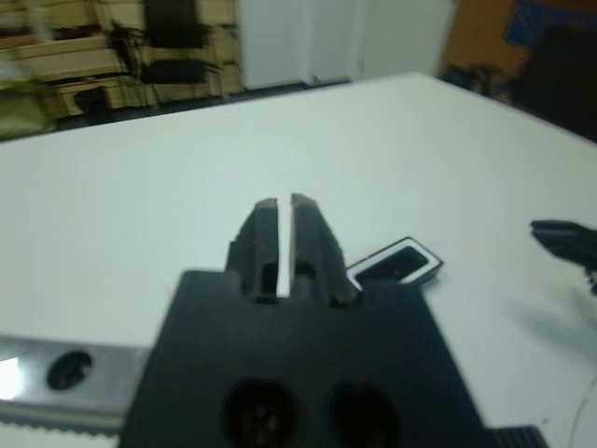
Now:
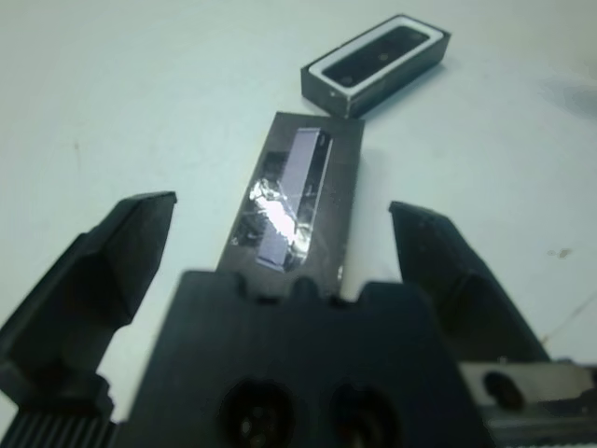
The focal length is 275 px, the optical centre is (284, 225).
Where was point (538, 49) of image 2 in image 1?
[507, 272]
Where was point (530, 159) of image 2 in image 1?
[495, 370]
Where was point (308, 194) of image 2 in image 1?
hidden
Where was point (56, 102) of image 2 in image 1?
[158, 245]
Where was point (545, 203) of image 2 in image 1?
[503, 411]
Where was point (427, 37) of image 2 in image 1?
[428, 261]
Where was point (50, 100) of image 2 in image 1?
[153, 242]
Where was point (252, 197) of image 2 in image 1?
hidden
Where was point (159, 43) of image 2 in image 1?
[238, 211]
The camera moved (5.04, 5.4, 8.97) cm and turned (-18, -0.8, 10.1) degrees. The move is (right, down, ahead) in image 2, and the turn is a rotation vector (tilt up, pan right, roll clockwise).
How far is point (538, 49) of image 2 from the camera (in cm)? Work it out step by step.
In image 1: (507, 272)
Lens distortion: too large to triangulate
Depth by eye ≈ 21.6 cm
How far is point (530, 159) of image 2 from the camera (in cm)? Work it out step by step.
In image 1: (495, 370)
Lens distortion: small
Corrected for the turn = (495, 370) rotated by (18, 0.8, -10.1) degrees = (496, 239)
Shift in y = 239 - 159 = 80 px
Pixels from centre = 239 - 225 = 14 px
Depth = (focal length · move down - pixels from centre · move ahead) / shift = (275 · 5.4 - 14 · 8.97) / 80 = (1485 - 125.58) / 80 = 1359.42 / 80 = 17.0 cm
